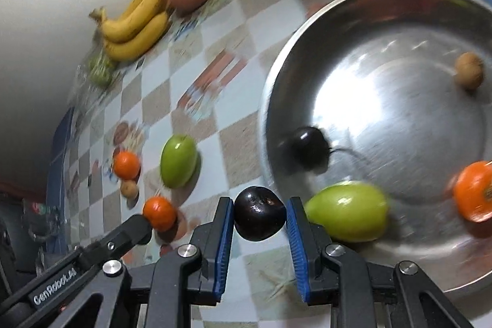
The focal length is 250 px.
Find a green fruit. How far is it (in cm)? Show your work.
Location: (178, 157)
Edge pixels: (175, 187), (181, 135)
Span in the image = sqrt((181 - 175)^2 + (187 - 135)^2) = 52 px
Physical span ≈ 5.2 cm
Distance = focal length * physical span / span in the image = 250 * 5.2 / 52 = 25.0 cm
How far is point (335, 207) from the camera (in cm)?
13.6
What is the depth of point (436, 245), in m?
0.122
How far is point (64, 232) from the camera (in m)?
0.437
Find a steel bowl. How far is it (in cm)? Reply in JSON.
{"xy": [366, 72], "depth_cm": 18.3}
